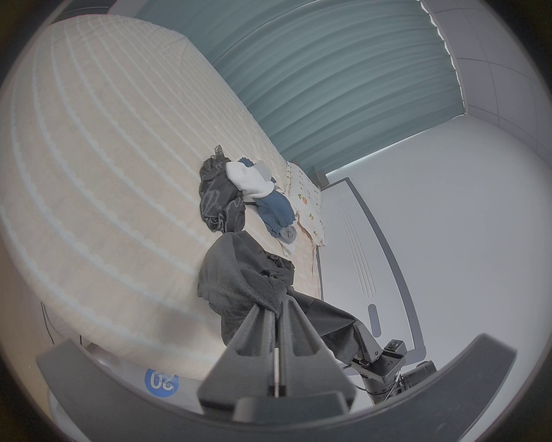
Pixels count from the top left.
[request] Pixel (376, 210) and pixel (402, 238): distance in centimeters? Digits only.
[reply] 29.6
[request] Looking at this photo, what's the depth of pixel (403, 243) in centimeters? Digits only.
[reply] 65.7
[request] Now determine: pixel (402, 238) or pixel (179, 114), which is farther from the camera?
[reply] pixel (402, 238)
